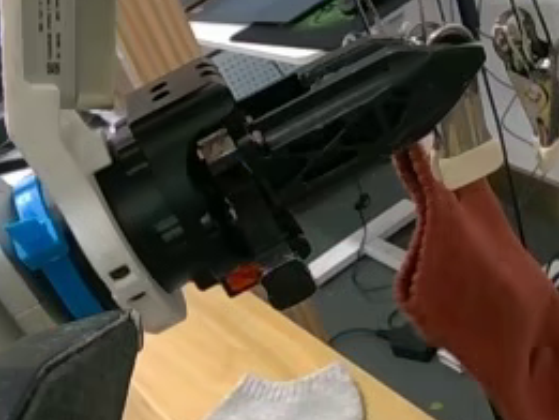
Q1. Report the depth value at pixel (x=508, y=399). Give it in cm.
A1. Approx. 34.1 cm.

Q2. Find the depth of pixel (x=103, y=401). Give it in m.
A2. Approx. 0.095 m.

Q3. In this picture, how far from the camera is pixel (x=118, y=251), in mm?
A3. Approx. 235 mm.

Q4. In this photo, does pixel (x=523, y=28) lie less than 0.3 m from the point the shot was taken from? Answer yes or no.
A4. Yes.

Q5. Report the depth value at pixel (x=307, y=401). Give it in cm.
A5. Approx. 47.3 cm.

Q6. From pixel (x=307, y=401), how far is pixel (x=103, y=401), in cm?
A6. Approx. 39.0 cm.

